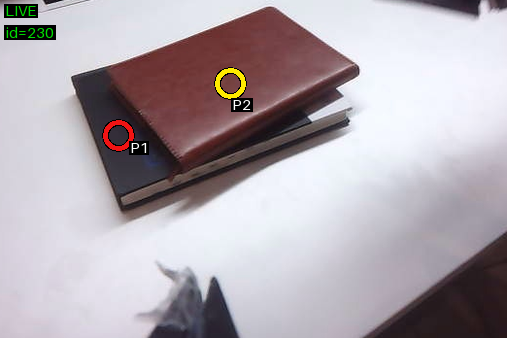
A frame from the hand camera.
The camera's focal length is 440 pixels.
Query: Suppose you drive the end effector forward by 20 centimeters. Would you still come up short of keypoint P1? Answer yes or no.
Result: Yes.
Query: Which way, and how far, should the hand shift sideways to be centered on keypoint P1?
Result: Close to 10.9 centimeters left.
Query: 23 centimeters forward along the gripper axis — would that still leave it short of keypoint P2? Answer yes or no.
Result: Yes.
